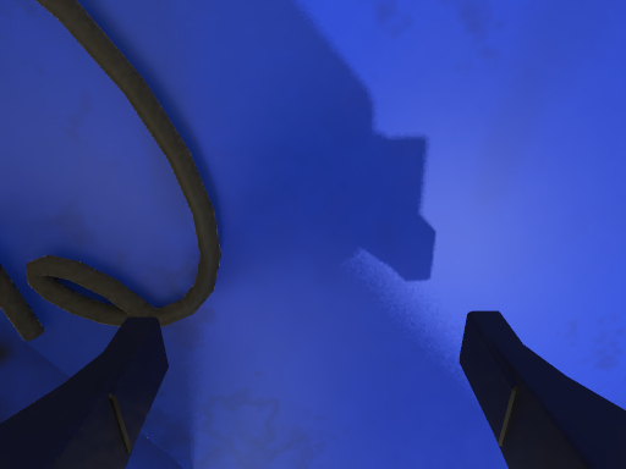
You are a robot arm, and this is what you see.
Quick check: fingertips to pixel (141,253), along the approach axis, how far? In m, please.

Approx. 0.022 m.

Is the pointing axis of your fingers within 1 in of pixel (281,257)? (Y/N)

Y

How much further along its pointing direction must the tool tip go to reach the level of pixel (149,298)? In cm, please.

2.2 cm in the pointing direction.

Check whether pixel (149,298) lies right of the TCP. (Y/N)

N

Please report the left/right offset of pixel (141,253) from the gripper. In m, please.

My estimate is 0.049 m left.

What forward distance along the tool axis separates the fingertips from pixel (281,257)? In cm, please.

About 2.3 cm along the axis.

